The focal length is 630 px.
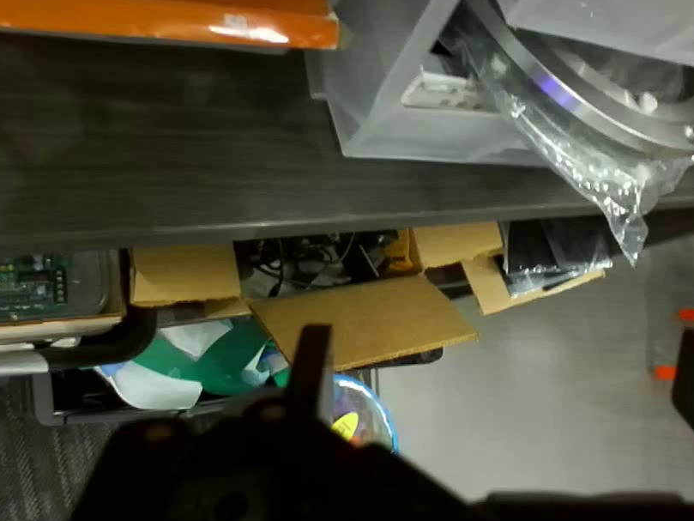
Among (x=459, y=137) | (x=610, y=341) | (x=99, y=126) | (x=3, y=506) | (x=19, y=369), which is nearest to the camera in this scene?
(x=99, y=126)

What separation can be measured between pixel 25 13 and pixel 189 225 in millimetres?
113

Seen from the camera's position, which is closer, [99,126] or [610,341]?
[99,126]

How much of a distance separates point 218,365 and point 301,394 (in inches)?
35.93

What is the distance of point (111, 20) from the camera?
0.686 feet

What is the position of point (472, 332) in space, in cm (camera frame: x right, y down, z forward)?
(12.7, 7.3, 62.9)

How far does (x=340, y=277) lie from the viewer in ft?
2.25

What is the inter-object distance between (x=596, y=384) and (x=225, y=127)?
92.75 inches

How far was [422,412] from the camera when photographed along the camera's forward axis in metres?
1.97

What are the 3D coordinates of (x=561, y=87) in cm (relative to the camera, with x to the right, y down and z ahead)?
(10.0, -8.1, 29.0)

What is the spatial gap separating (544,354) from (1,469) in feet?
5.63

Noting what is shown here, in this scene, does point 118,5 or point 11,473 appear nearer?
point 118,5

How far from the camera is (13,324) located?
49.6 cm

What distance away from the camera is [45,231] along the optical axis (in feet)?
0.87

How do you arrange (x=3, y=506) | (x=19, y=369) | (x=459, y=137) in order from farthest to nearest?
1. (x=3, y=506)
2. (x=19, y=369)
3. (x=459, y=137)

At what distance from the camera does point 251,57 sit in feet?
1.07

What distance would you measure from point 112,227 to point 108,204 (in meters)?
0.01

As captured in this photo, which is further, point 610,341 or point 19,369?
point 610,341

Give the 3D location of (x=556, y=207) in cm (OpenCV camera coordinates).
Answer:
(14.0, -3.6, 41.2)

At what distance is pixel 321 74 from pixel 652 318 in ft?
8.75

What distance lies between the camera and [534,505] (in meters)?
0.09

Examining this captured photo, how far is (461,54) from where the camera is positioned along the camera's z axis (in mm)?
297

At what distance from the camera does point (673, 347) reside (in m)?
2.63
